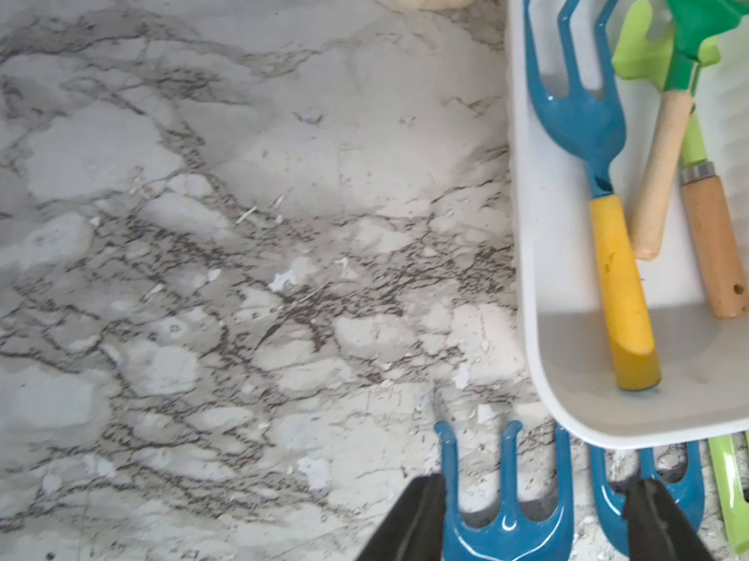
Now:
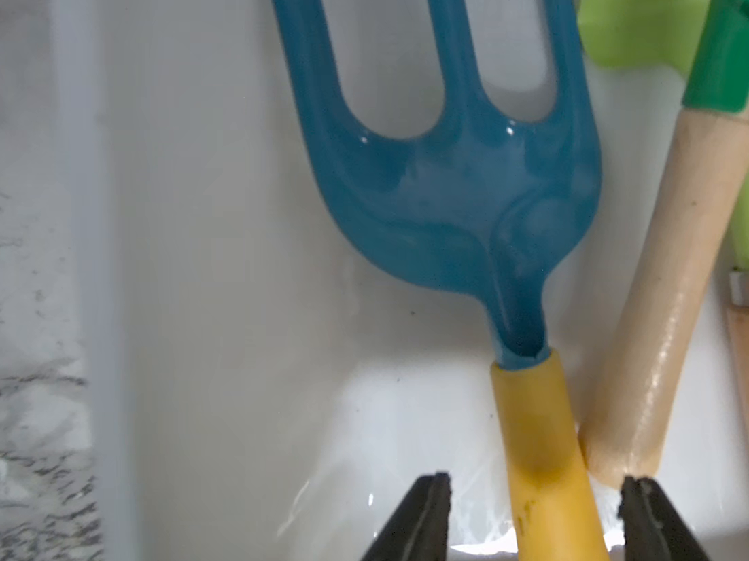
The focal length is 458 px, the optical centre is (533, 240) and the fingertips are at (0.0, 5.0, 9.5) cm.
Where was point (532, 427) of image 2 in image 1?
[612, 218]
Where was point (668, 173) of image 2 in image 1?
[660, 113]
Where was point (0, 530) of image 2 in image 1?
[341, 295]
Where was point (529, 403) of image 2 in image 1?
[610, 208]
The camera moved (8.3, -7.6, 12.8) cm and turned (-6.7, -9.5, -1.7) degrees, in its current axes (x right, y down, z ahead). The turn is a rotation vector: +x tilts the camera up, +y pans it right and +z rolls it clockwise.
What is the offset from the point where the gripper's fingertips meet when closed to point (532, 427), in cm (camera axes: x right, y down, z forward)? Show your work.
Same point in image 1: (612, 218)
Lens distortion: small
Without the rotation = (612, 218) rotated by (6.7, 9.5, 1.7) degrees = (696, 165)
Shift in y = 165 - 427 = -262 px
Pixels from centre = 165 - 240 = -75 px
Depth = (focal length * move down - pixels from centre * move ahead) / shift = (458 * (-7.6) - (-75) * 12.8) / (-262) = (-3480.8 - (-960)) / (-262) = -2520.8 / (-262) = 9.6 cm
Right of the camera ~ 0.0 cm
Down from the camera ~ 3.7 cm
From the fingertips = (right, down, depth) - fingertips = (0.0, 3.7, 9.6) - (0.0, 5.0, 9.5) = (0.0, -1.3, 0.1) cm
If I closed now, would that point be between the fingertips? maybe
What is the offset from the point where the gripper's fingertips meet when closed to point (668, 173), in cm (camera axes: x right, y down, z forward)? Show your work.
Same point in image 1: (660, 113)
Lens distortion: small, but non-square pixels can throw off triangulation
Estimated depth ~ 10.0 cm
Right of the camera = (x - centre x) * depth / focal length = (668 - 533) * 10.0 / 458 = 2.9 cm
Down from the camera = (y - centre y) * depth / focal length = (173 - 240) * 10.0 / 458 = -1.5 cm
From the fingertips = (right, down, depth) - fingertips = (2.9, -1.5, 10.0) - (0.0, 5.0, 9.5) = (2.9, -6.5, 0.5) cm
If I closed now, would that point be between the fingertips? no
